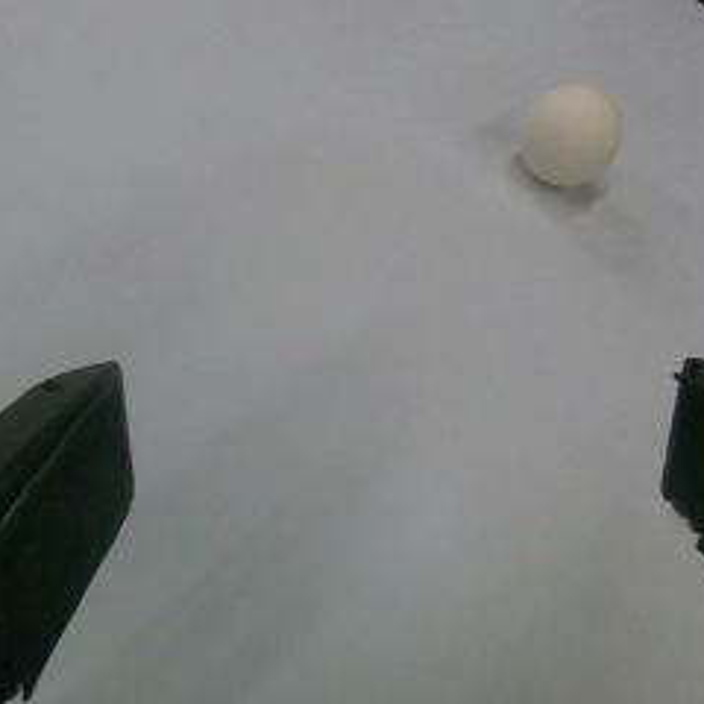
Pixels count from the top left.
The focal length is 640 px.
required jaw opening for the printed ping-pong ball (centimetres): 3.7
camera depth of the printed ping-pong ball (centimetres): 24.2
